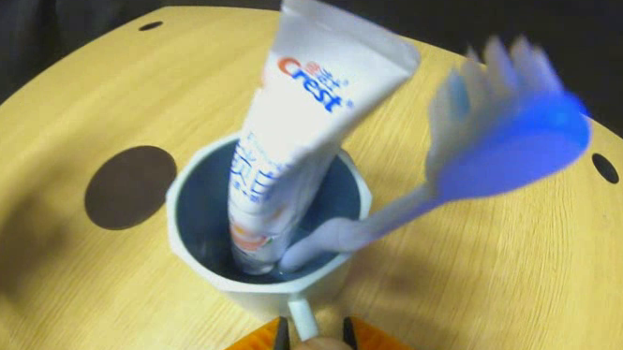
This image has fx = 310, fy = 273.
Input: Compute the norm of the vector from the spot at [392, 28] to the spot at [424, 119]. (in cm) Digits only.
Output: 23.5
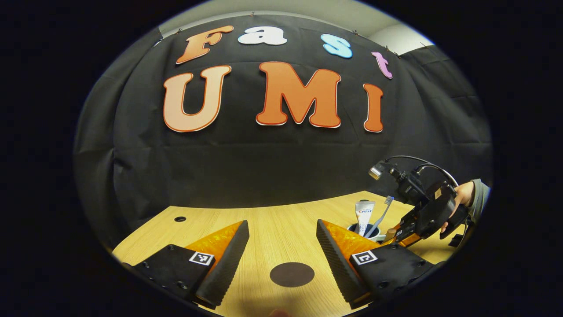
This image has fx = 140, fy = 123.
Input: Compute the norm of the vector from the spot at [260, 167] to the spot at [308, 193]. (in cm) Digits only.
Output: 29.2
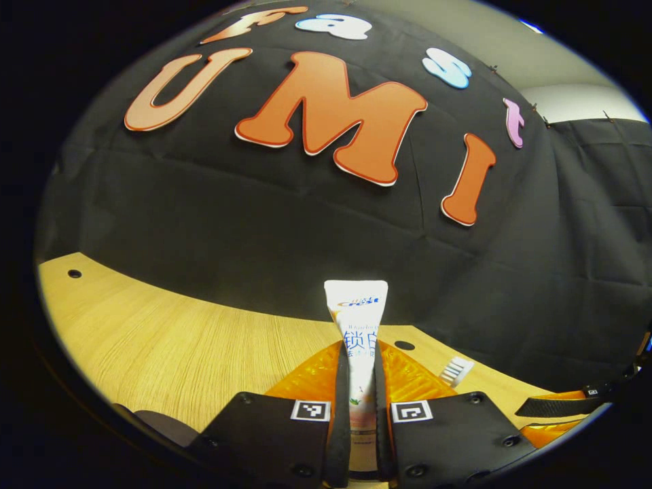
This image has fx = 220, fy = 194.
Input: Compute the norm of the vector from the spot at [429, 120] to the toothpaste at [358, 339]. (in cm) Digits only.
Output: 61.5
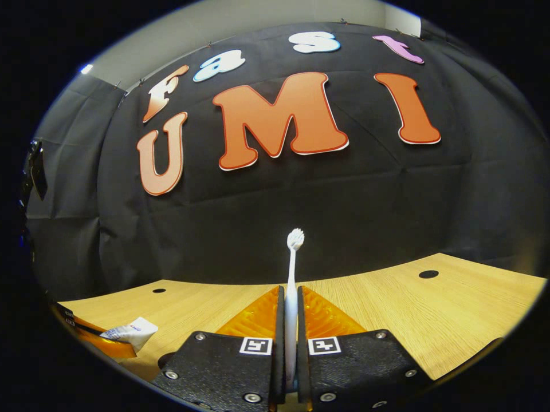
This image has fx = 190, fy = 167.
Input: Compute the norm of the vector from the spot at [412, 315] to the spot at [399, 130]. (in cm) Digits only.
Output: 53.3
